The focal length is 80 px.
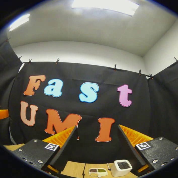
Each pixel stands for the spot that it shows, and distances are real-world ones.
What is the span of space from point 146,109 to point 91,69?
0.665m

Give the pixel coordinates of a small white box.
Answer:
(121, 167)

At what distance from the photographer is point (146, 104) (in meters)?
0.631

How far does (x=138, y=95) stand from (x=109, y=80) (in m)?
0.313

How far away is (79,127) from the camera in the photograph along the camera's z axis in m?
0.549

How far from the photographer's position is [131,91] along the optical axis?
2.233 ft

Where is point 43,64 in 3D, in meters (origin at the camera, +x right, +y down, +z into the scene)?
(-0.480, -0.300, 0.748)

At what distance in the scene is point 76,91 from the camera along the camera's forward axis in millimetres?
661

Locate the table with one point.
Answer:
(76, 170)

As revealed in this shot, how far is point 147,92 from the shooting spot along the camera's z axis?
2.227ft

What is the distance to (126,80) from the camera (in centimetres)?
72.6

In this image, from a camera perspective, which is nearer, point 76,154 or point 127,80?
point 76,154

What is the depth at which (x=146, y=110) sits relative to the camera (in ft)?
2.005

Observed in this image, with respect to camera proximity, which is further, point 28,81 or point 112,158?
point 28,81

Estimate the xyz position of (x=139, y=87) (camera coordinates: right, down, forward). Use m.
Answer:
(0.486, -0.024, 0.708)

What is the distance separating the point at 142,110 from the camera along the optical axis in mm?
616

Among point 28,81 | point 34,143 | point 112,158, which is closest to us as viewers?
point 34,143

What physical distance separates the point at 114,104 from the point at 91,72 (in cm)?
38.0

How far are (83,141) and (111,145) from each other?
0.234 metres
